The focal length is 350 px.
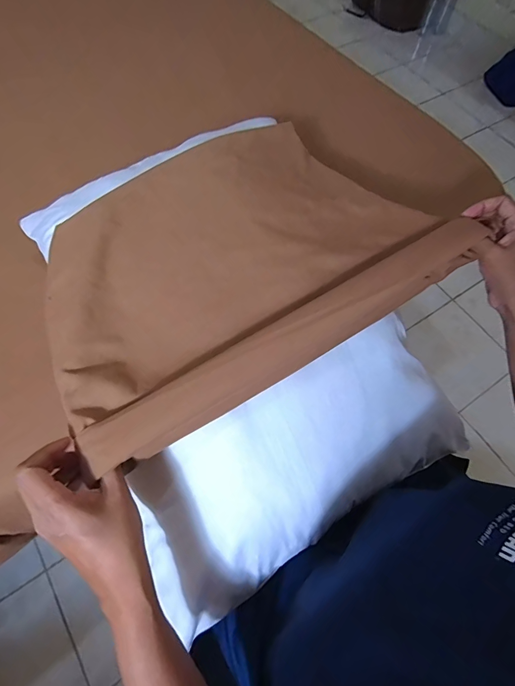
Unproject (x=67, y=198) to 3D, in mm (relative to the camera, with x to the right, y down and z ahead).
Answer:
(-280, -213, 518)

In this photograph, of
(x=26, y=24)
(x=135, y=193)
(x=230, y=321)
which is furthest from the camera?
(x=26, y=24)

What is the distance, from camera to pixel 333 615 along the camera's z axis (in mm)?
342

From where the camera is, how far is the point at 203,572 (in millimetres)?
358

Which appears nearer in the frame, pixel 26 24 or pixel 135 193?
pixel 135 193

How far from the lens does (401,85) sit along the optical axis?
166.9cm

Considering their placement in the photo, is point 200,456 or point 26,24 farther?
point 26,24

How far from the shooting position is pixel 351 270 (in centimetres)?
40.8

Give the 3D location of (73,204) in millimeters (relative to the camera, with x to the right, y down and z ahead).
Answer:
(-257, -193, 489)

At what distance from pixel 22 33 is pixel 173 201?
1.878 feet

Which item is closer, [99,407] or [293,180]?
[99,407]

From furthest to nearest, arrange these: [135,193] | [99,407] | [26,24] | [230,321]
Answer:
1. [26,24]
2. [135,193]
3. [230,321]
4. [99,407]

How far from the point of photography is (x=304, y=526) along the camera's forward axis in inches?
14.56

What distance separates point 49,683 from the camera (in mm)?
797

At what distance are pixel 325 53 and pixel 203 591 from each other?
109.6 cm

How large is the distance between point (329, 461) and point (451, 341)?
952 millimetres

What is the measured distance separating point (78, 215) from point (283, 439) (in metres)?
0.38

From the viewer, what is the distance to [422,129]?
73.2cm

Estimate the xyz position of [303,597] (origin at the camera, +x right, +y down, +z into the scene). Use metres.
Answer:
(0.046, 0.253, 0.349)

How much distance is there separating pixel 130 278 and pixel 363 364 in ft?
0.95

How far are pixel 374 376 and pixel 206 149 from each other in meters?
0.38

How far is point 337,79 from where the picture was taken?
826 millimetres

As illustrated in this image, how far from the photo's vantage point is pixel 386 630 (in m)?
0.34
